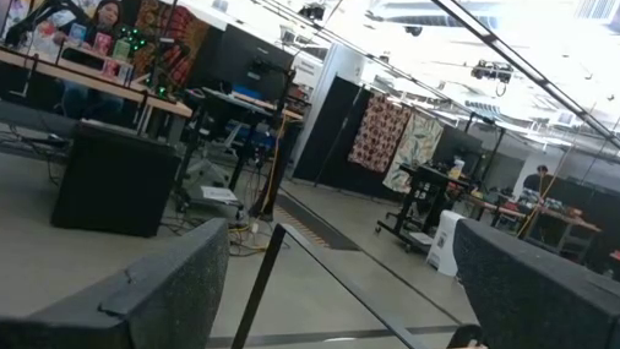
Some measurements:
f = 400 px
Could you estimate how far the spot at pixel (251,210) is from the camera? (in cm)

About 333.7cm

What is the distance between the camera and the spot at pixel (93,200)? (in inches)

About 87.6in

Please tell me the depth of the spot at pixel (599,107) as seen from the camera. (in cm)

About 433.2cm

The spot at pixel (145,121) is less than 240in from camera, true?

Yes

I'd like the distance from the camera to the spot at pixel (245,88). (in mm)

About 2816mm

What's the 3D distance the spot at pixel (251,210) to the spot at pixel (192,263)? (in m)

About 3.300m

